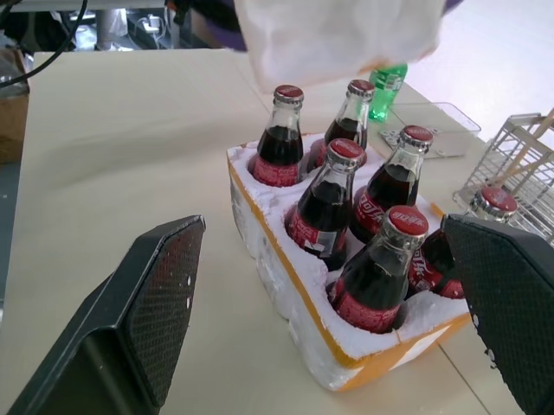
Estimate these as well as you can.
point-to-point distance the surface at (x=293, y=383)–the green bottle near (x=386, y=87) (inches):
20.4
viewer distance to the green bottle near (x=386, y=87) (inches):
24.1
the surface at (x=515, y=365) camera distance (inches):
2.7
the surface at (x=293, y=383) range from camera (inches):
11.9
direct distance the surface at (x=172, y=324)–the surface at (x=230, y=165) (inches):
11.5
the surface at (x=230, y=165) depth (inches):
14.1
